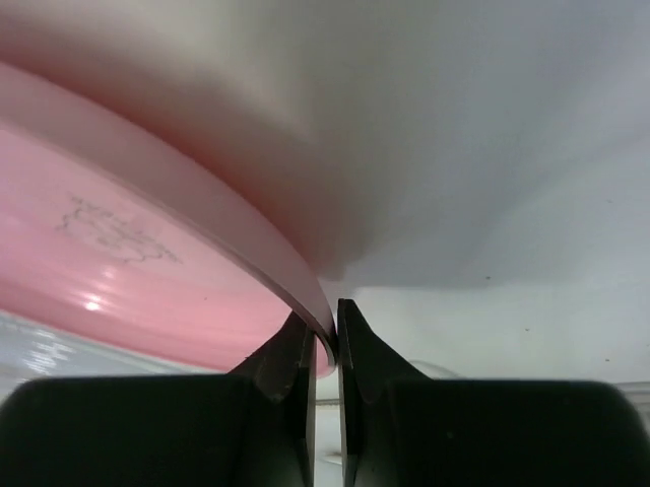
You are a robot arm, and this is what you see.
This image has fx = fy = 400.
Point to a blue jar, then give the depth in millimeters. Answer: Not visible.
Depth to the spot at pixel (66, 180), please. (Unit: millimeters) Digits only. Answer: 116
